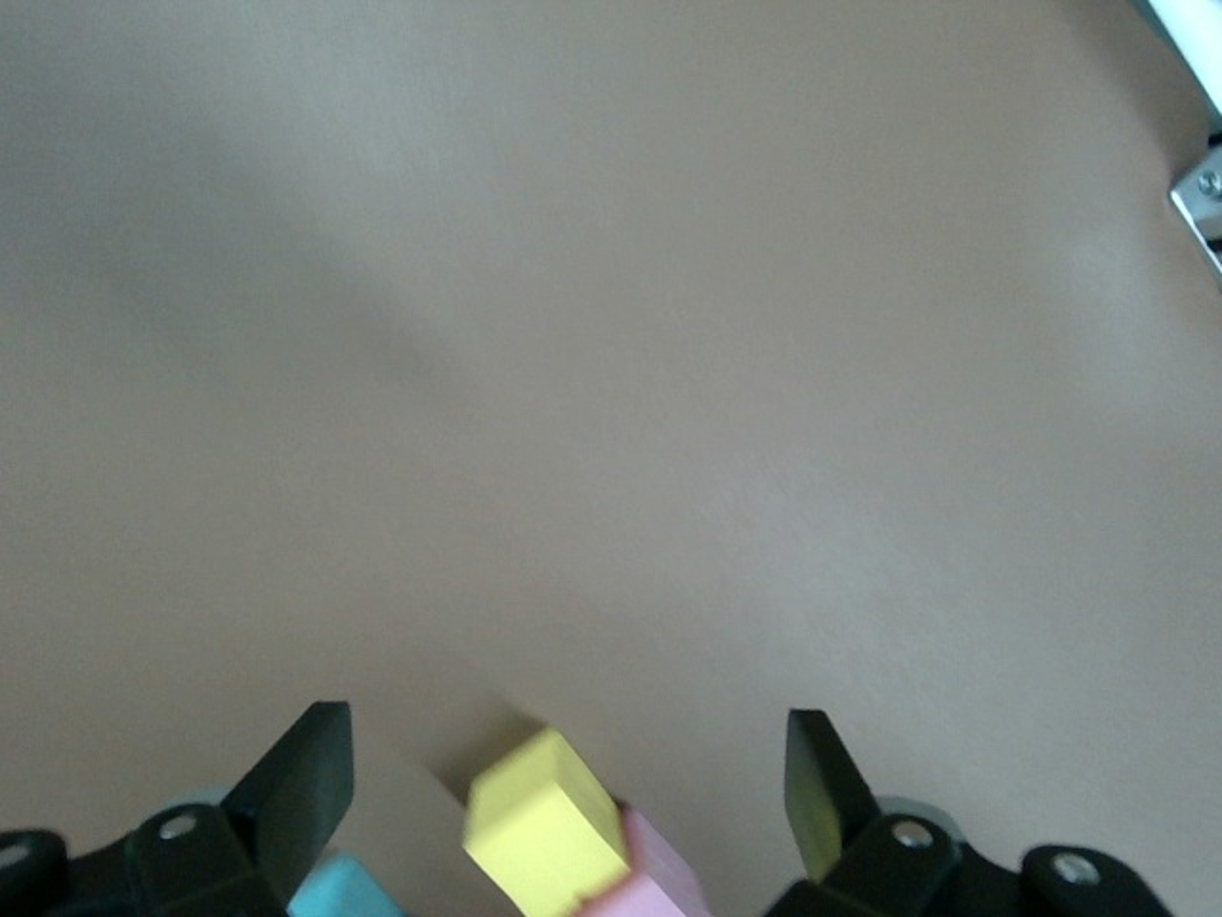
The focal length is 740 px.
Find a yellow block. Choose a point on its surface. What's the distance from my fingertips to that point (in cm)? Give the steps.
Where the fingertips would meet: pixel (570, 746), depth ≈ 16.4 cm
Yellow block: pixel (545, 831), depth ≈ 37.4 cm
Ahead = object depth − fingertip depth = 37.4 − 16.4 = 21.0 cm
Right of the fingertips ≈ -2.6 cm
Down from the fingertips ≈ 12.3 cm
Straight-line distance = √(ahead² + right² + down²) = √(21.0² + (-2.6)² + 12.3²) = 24.5 cm
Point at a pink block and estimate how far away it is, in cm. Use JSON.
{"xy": [663, 887], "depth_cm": 39.6}
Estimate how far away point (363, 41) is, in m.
0.371
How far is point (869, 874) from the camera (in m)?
0.096
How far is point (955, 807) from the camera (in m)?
0.469
